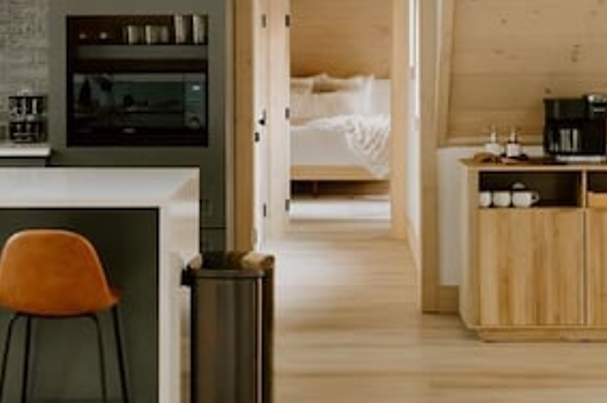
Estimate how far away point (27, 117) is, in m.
6.434
